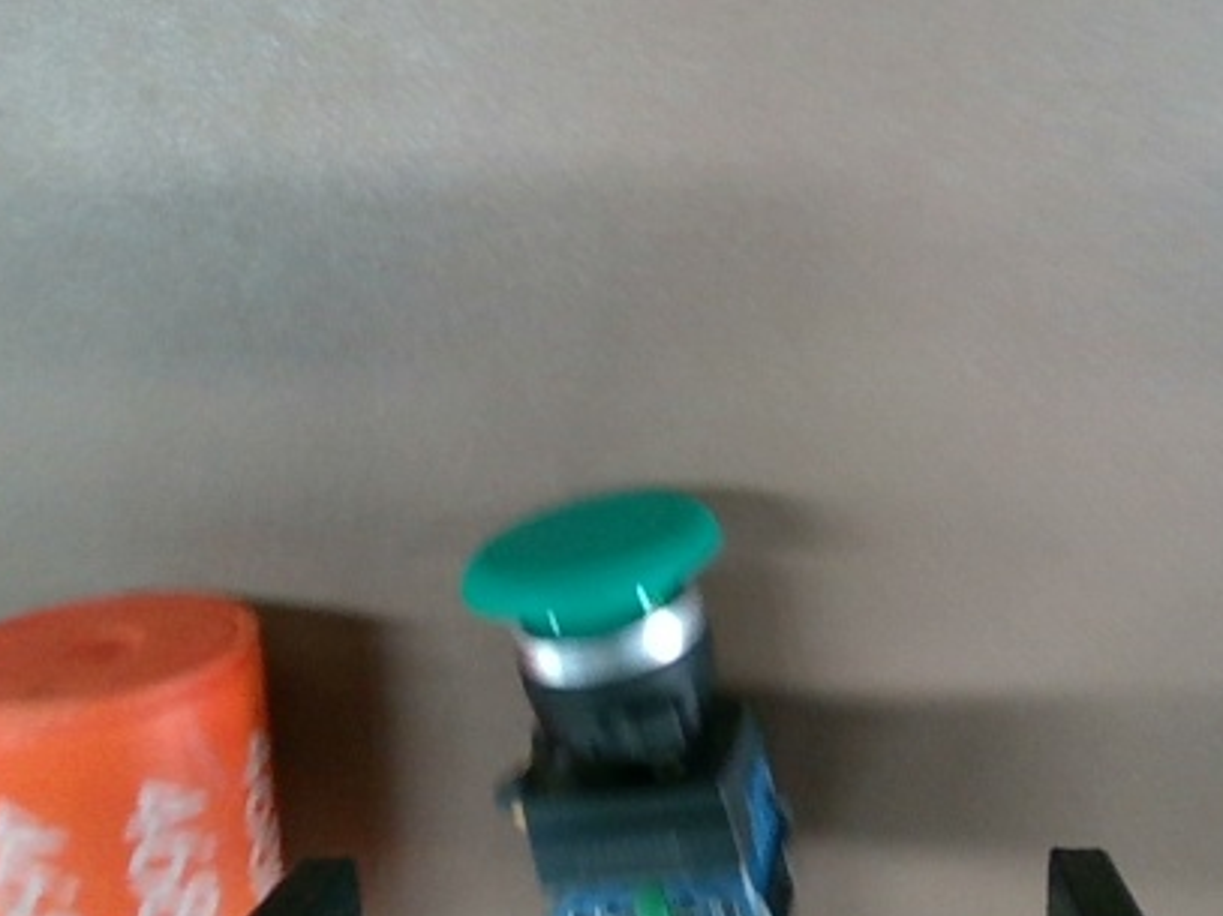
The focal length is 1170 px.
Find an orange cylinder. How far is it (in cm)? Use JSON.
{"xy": [97, 728], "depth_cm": 16.7}
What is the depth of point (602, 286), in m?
0.182
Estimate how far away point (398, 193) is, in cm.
18.2
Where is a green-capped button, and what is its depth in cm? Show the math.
Location: (590, 563)
Endpoints: (475, 609), (715, 522)
Span in pixels = √((715 - 475)² + (609 - 522)²) = 255 px
Real span ≈ 3.7 cm
Depth = focal length × real span / span in pixels = 1170 × 3.7 / 255 = 17.0 cm
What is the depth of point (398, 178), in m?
0.181
